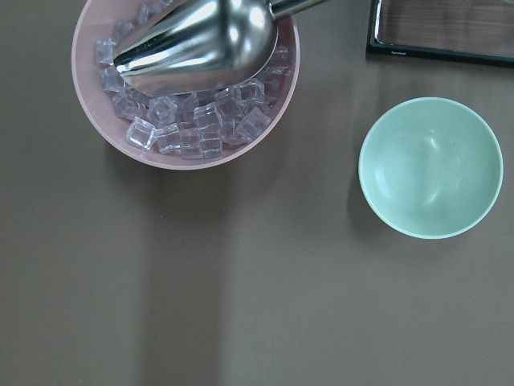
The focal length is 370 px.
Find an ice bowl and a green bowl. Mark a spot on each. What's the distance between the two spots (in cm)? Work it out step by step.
Ice bowl: at (100, 14), depth ≈ 34.3 cm
Green bowl: at (430, 164), depth ≈ 40.3 cm
Difference in the image plane ≈ 35.9 cm
Depth difference = 40.3 - 34.3 = 6.0 cm
Total distance = sqrt(difference in the image plane^2 + depth difference^2) = sqrt(35.9^2 + 6.0^2) = 36.4 cm
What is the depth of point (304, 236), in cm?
41.3
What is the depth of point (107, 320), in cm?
41.5
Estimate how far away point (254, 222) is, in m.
0.415
